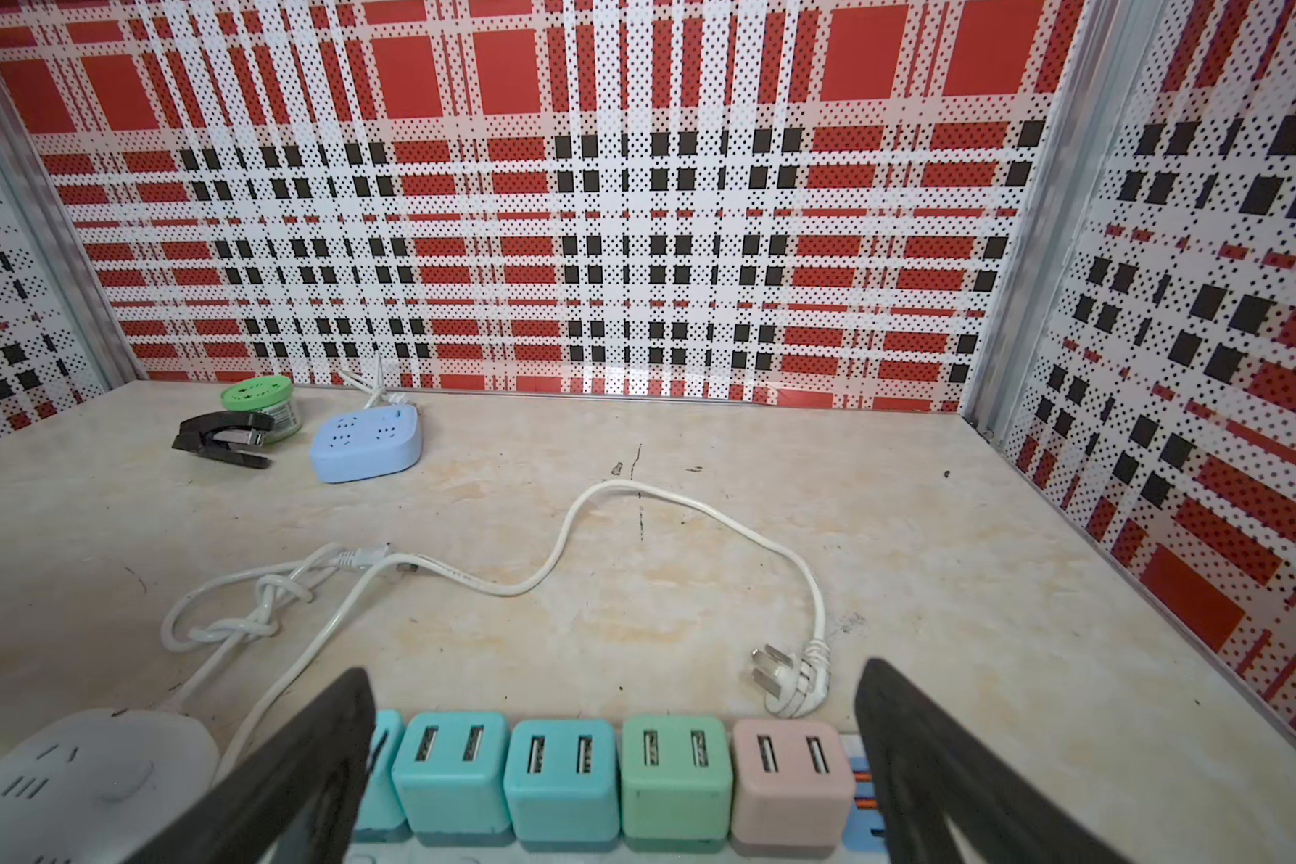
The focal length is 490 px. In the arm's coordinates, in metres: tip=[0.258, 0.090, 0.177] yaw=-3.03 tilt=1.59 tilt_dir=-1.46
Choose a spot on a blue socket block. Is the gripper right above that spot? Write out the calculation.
Blue socket block: at (563, 759)
Where the gripper would land: below the image
Gap right in the image ~ -0.017 m
Gap up in the image ~ 0.047 m
Image right, in the arm's axes = (cos(yaw), sin(yaw)) = (cos(-3.03), sin(-3.03)) = (-0.994, -0.111)
Image up, in the arm's axes = (-sin(yaw), cos(yaw)) = (0.111, -0.994)
Move = gap right * image right + gap up * image up = -0.017 * (-0.994, -0.111) + 0.047 * (0.111, -0.994) = (0.022, -0.045) m
New position = tip + move = (0.258, 0.090) + (0.022, -0.045) = (0.280, 0.045) m
Length of the move = sqrt(0.022**2 + (-0.045)**2) = 0.050 m
Lined up (within 0.02 m)? 0.050 >= 0.02, so no
